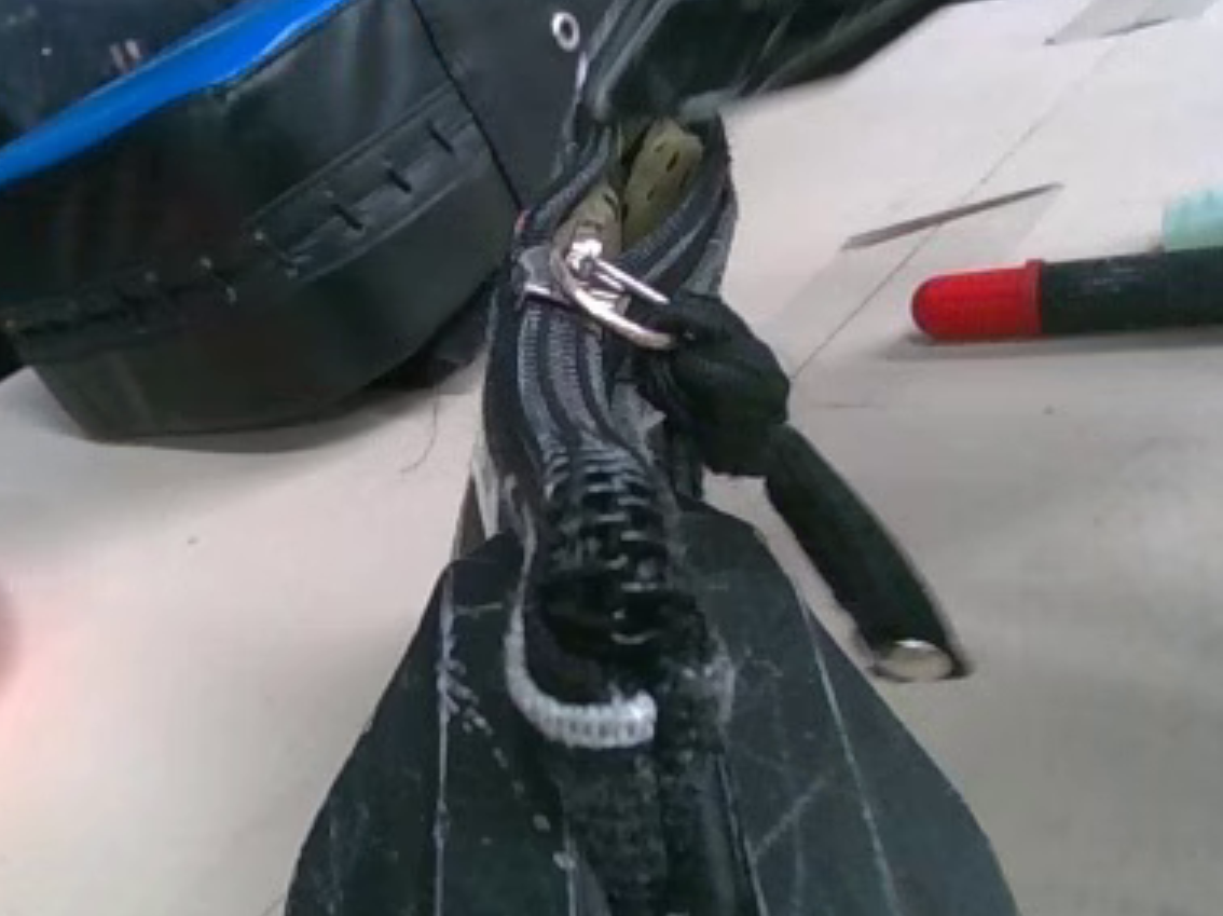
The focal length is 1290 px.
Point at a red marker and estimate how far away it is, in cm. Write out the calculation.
Position in the image: (1198, 283)
Edge pixels: (1206, 247), (1211, 325)
Span in the image = sqrt((1211 - 1206)^2 + (325 - 247)^2) = 78 px
Actual span ≈ 1.9 cm
Distance from the camera = focal length * actual span / span in the image = 1290 * 1.9 / 78 = 31.4 cm
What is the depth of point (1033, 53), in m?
0.54
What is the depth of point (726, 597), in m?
0.07
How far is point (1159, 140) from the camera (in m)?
0.41
